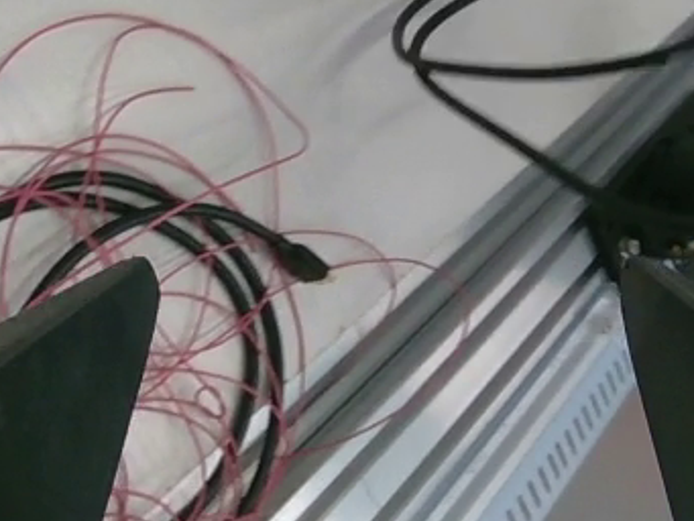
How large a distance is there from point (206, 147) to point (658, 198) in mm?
333

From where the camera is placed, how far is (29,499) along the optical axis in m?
0.105

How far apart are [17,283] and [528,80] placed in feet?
1.025

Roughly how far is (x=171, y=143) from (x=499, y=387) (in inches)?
8.84

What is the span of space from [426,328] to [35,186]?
203mm

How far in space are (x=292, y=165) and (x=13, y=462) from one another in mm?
263

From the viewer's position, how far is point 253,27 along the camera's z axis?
0.344 meters

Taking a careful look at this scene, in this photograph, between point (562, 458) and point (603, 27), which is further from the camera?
point (603, 27)

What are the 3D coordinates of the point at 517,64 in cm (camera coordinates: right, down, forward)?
(10.2, -11.7, 46.3)

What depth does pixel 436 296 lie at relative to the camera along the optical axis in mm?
412

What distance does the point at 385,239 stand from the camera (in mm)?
390

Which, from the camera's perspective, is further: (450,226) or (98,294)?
(450,226)

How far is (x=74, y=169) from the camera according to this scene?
0.963 feet

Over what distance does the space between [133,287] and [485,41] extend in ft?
1.144

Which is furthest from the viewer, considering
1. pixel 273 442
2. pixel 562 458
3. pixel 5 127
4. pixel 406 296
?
pixel 562 458

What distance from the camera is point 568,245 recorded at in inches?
19.09

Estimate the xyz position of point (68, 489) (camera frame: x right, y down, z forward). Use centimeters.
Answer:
(-3.9, 3.2, 11.7)

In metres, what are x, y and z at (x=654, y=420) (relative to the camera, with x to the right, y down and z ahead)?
(0.051, 0.026, 0.132)

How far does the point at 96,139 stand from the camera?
11.64 inches

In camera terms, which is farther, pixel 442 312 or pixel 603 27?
pixel 603 27

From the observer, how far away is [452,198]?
42.2 cm

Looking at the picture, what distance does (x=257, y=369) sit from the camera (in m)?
0.337

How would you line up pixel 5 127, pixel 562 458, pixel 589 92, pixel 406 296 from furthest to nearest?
pixel 589 92, pixel 562 458, pixel 406 296, pixel 5 127
